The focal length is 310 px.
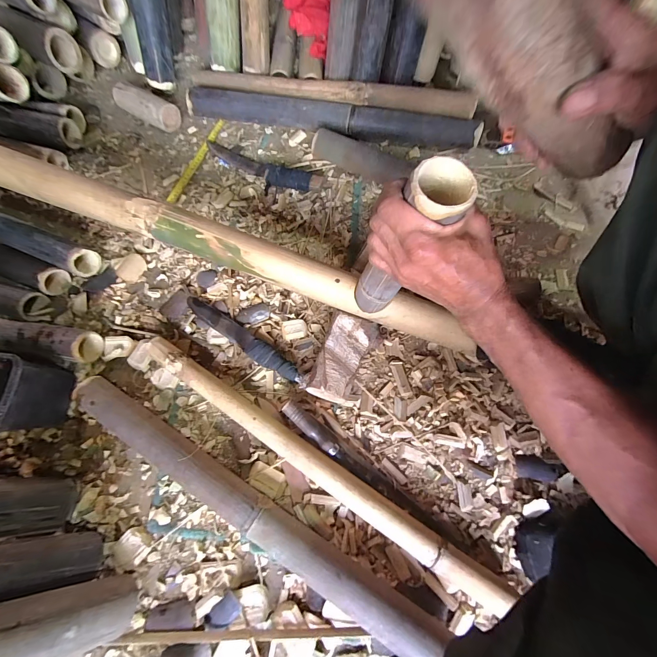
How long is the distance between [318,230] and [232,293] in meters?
0.22

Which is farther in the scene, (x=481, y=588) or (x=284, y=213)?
(x=284, y=213)

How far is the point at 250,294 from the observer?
0.58m

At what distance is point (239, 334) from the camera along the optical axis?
21.56 inches

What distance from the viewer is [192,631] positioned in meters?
0.42

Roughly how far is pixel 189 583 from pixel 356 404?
35.7 cm

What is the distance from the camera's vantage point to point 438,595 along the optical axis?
430mm

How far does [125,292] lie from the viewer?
0.60 meters

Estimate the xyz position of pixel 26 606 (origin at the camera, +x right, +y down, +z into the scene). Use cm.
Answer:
(-33.8, 31.2, 34.2)

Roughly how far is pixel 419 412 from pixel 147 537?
46.6 centimetres

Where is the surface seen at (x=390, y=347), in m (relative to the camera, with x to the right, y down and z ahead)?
(0.111, 0.035, 0.544)

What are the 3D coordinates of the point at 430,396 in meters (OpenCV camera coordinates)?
(0.173, 0.114, 0.515)

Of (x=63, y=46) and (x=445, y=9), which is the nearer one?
(x=445, y=9)

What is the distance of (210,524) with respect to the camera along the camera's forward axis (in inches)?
18.61

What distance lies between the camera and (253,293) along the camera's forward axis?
1.920ft

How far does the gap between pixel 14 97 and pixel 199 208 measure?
37.5 cm

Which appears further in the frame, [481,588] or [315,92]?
[315,92]

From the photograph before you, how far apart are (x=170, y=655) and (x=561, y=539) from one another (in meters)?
0.52

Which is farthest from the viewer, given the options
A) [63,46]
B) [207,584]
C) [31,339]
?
[63,46]

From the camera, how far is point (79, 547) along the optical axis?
43.1 centimetres

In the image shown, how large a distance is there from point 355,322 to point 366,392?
124 mm

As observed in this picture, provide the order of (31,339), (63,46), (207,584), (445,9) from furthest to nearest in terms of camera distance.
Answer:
1. (63,46)
2. (31,339)
3. (207,584)
4. (445,9)

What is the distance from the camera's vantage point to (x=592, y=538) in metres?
0.30
